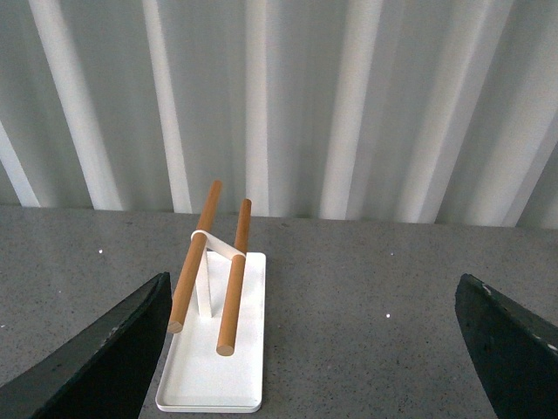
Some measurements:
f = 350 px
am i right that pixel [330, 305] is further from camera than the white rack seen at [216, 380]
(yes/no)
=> yes
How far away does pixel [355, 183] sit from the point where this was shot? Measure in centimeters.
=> About 64.8cm from the camera.
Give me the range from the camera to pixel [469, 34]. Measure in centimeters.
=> It's 50.6cm away.
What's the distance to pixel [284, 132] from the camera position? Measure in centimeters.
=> 59.3cm.
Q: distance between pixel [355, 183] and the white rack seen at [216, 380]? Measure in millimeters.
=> Straight line: 414mm.
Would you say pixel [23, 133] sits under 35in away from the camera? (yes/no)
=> yes
